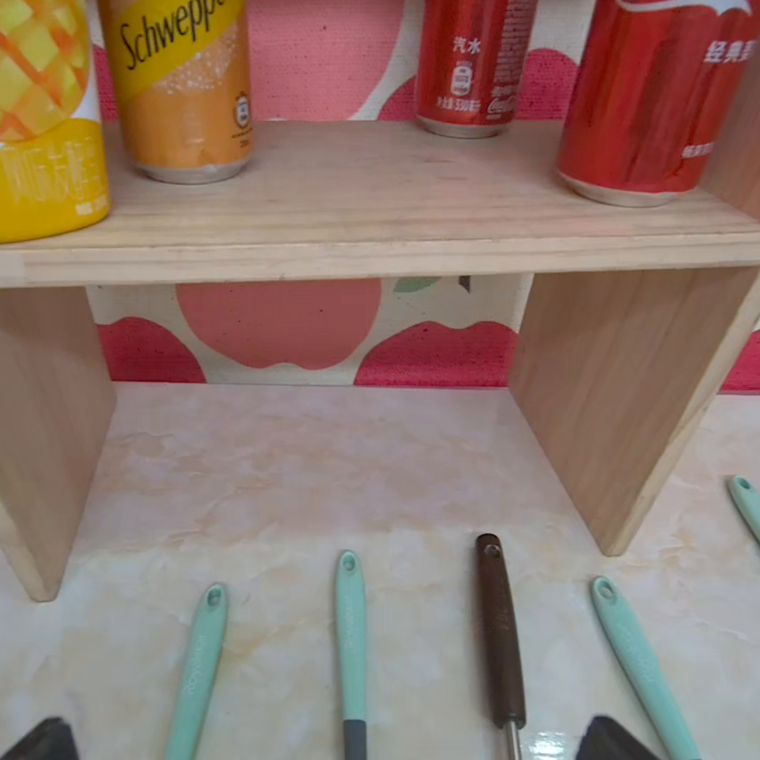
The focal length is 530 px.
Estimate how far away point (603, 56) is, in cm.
22.2
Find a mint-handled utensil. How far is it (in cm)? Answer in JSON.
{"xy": [206, 637], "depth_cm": 31.1}
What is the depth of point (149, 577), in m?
0.354
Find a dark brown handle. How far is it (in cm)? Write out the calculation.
Pixel: (496, 606)
Edges: (489, 534), (509, 720)
Size in the image = √((509 − 489)² + (720 − 534)²) = 187 px
True size ≈ 11.2 cm
Depth = focal length × true size ÷ size in the image = 530 × 11.2 ÷ 187 = 31.7 cm
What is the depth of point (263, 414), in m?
0.477
